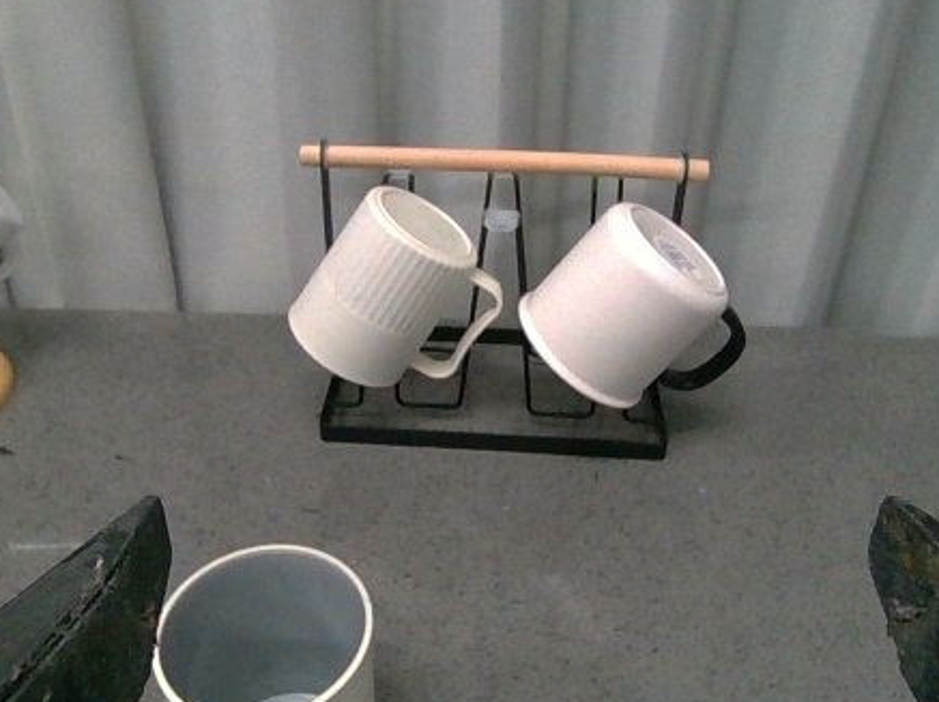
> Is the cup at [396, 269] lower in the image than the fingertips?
no
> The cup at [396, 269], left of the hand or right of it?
left
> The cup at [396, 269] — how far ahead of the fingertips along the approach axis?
roughly 0.356m
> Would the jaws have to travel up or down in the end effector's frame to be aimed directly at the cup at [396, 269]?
down
